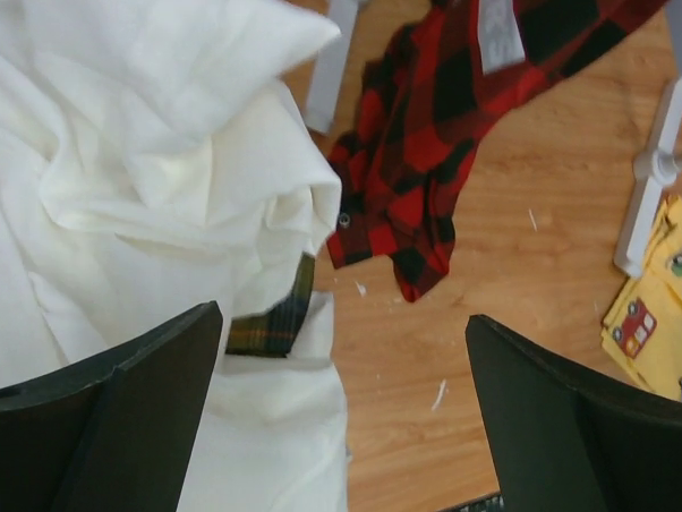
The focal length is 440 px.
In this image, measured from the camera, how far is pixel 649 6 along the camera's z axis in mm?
267

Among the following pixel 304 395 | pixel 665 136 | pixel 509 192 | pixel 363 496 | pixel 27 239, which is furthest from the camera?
pixel 665 136

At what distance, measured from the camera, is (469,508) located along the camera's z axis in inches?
17.48

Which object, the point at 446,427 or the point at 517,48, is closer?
the point at 517,48

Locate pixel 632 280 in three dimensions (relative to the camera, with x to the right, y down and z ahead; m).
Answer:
(0.392, 0.033, 0.585)

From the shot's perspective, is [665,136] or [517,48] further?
[665,136]

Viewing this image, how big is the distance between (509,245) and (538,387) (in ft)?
1.51

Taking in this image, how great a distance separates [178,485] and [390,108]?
0.39 metres

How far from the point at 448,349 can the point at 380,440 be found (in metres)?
0.12

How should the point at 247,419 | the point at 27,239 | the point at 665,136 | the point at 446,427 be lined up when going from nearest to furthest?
the point at 27,239 → the point at 247,419 → the point at 446,427 → the point at 665,136

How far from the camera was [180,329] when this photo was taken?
11.6 centimetres

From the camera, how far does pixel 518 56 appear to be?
237 mm

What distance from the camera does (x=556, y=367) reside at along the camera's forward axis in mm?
93

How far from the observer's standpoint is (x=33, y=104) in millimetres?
189

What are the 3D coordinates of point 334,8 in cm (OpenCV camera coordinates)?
(-0.7, -25.8, 46.1)

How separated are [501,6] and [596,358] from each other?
471 mm

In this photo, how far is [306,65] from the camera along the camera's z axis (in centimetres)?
45.6

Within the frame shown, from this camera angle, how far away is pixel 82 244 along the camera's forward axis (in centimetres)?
19.5

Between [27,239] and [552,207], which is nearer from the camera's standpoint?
[27,239]

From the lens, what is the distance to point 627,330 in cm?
56.7

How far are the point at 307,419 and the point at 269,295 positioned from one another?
7.1 cm

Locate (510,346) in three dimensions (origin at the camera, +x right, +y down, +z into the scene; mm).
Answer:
(42, 22, 109)

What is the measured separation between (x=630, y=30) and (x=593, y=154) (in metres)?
0.37
